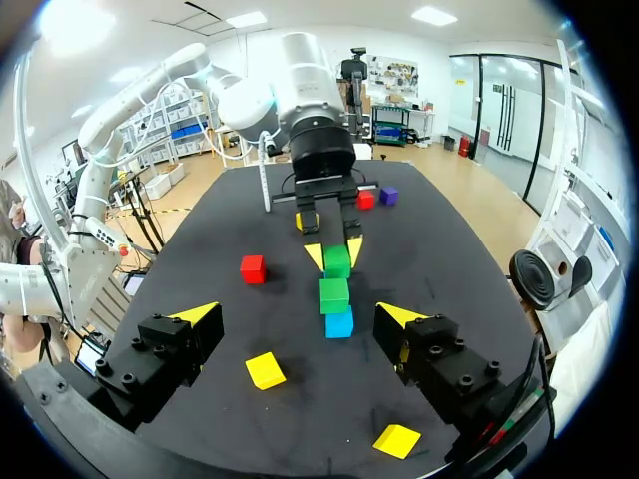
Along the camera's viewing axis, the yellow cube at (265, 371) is seventeen centimetres out.
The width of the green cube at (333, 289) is three centimetres.
